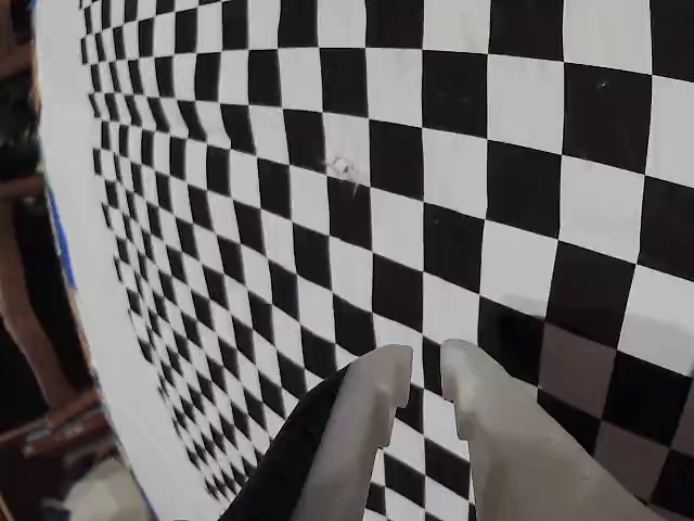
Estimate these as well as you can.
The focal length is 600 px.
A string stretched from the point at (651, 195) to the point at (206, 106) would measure 6.9 in.
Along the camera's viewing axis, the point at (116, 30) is 10.8 in out.
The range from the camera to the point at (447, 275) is 6.3 in.
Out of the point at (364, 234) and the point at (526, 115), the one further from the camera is the point at (364, 234).
